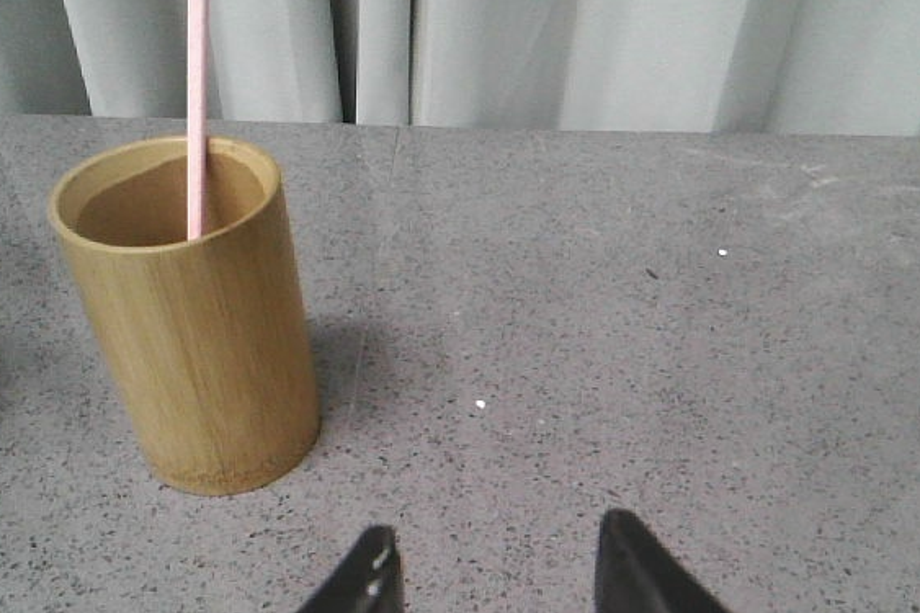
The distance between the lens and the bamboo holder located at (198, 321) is 283 mm.
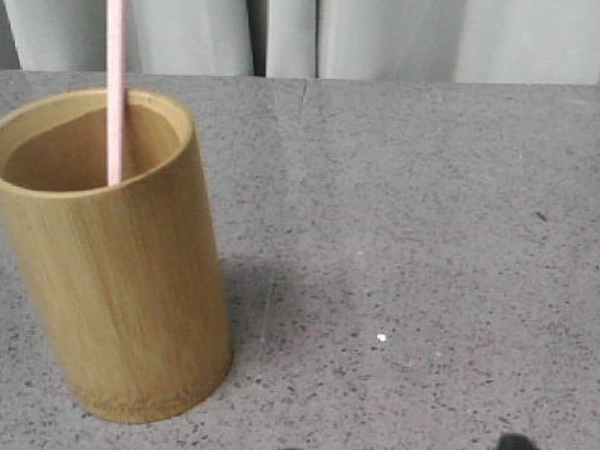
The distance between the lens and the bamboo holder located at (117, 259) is 282 mm.
